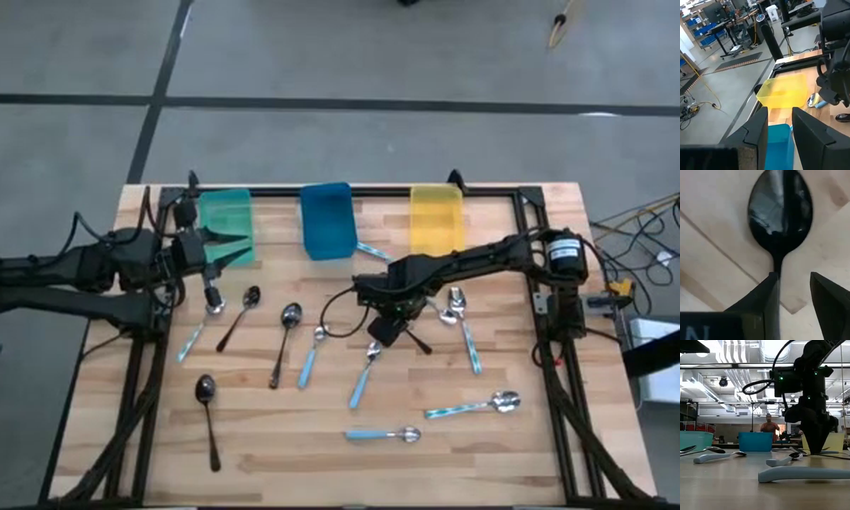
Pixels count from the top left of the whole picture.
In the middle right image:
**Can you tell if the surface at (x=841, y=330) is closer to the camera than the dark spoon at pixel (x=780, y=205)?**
yes

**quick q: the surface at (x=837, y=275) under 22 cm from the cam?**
yes

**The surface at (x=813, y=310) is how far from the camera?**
12.4 cm

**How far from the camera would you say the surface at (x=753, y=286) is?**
12.0 cm

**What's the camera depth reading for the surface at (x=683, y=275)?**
12.2 cm

